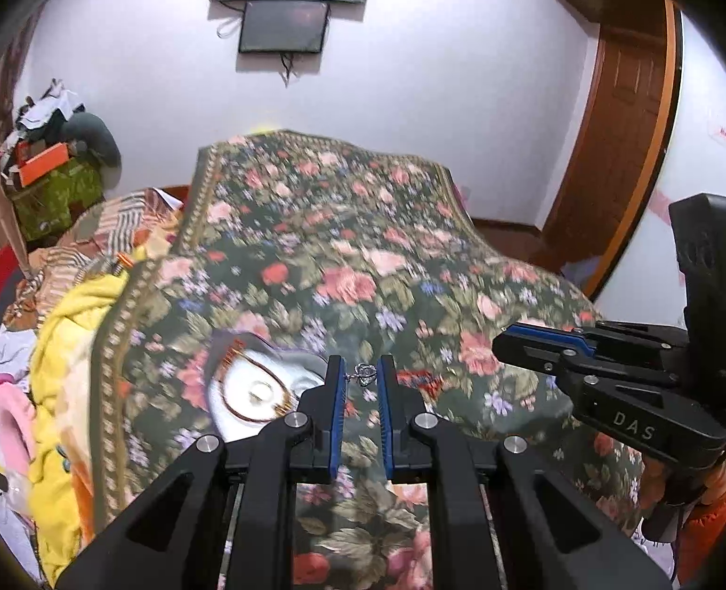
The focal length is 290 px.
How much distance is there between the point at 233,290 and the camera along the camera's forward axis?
0.28 metres

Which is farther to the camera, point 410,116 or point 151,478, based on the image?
point 410,116

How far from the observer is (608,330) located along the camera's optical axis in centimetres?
13.2

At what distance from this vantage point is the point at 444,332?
28.9 cm

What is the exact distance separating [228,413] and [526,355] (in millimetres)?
190

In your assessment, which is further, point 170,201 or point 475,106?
point 475,106

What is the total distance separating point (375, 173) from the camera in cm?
73.0

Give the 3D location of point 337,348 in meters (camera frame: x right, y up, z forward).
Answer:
(-0.023, -0.049, 0.259)

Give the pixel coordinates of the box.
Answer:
(263,393)

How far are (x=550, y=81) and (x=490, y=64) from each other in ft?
1.81

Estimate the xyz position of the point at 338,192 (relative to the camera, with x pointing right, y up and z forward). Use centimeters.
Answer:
(-5.7, 23.9, 64.7)

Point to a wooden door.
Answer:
[616, 144]

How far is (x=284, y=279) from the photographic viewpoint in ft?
0.96

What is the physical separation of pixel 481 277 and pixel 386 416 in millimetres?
316

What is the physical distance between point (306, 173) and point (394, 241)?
36.8 centimetres

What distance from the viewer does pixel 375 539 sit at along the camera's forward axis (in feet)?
0.46

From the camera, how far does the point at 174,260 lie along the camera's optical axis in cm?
30.4

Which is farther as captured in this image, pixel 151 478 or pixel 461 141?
pixel 461 141

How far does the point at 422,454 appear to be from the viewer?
6.9 centimetres
